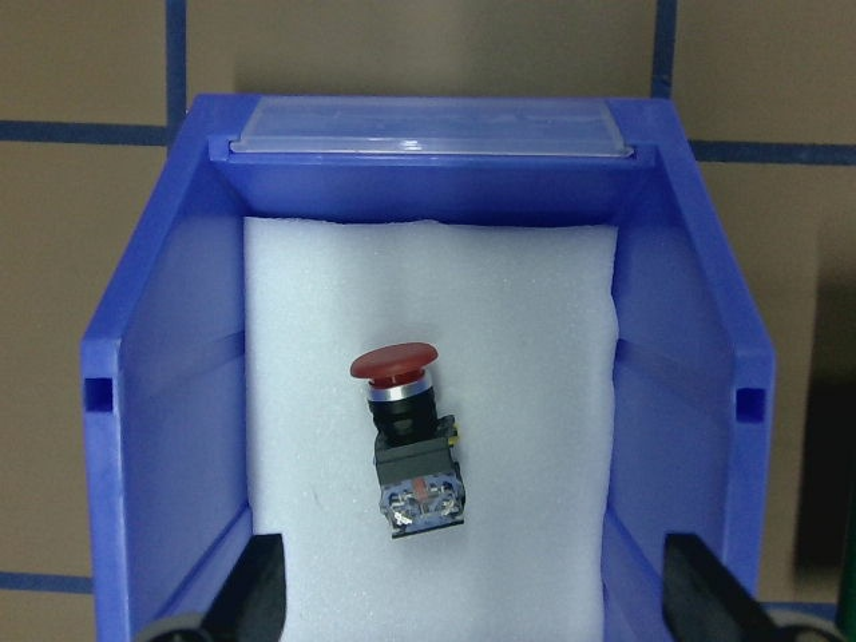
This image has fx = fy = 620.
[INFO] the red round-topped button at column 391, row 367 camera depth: 258mm
